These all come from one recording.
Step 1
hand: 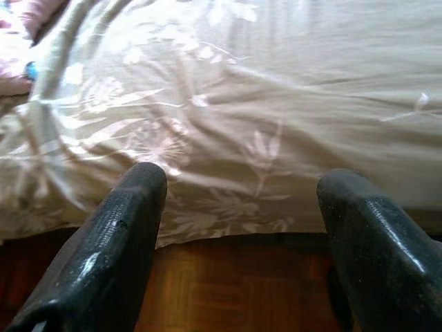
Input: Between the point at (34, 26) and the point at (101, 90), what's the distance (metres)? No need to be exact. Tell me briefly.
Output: Looks like 0.19 meters.
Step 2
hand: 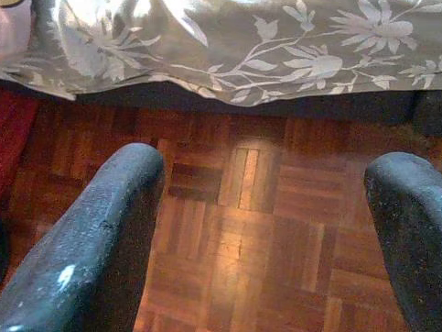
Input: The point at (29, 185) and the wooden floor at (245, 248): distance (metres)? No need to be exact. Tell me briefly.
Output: Roughly 0.64 meters in a straight line.
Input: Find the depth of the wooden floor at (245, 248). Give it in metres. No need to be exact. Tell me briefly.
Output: Roughly 0.77 meters.
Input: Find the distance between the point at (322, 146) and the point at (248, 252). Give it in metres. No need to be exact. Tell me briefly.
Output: Estimated: 0.27 meters.
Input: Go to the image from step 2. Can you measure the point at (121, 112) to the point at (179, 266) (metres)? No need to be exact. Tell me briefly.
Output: Straight line: 0.41 meters.
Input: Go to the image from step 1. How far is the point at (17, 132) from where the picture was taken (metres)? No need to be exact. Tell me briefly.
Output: Maybe 0.38 meters.
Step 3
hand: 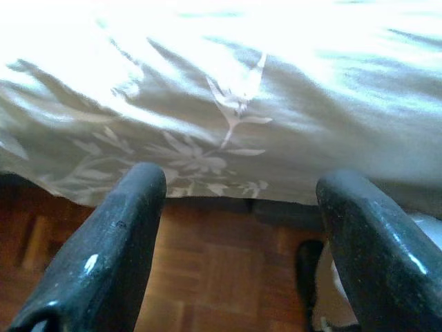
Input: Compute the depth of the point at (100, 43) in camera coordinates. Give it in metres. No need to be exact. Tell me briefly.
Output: Around 0.24 meters.
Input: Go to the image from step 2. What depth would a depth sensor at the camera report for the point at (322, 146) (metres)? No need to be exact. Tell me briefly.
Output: It's about 0.73 meters away.
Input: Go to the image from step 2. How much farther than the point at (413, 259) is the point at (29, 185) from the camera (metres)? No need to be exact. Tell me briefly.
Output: I'd say 0.95 meters.
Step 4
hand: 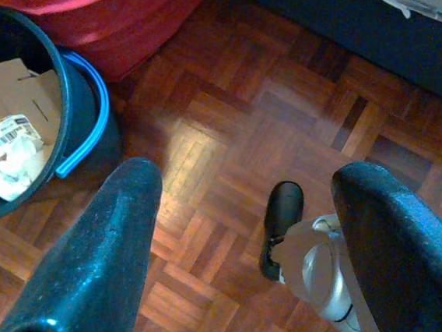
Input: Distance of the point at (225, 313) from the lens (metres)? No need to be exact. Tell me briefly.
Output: It's 0.64 meters away.
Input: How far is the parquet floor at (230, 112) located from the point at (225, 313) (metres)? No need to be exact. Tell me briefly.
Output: Approximately 0.42 meters.
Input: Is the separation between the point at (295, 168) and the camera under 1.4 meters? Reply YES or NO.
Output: YES
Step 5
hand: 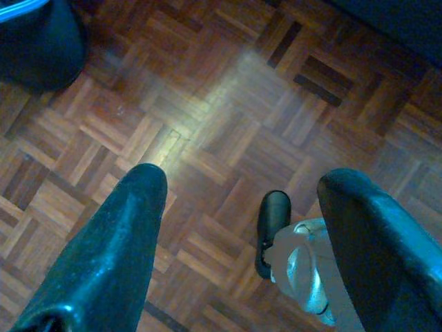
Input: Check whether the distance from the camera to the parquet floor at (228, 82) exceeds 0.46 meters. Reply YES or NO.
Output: YES
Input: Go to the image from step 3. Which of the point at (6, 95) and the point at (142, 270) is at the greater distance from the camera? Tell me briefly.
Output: That would be the point at (6, 95).
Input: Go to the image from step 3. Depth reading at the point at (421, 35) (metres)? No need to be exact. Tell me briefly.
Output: Around 0.19 meters.
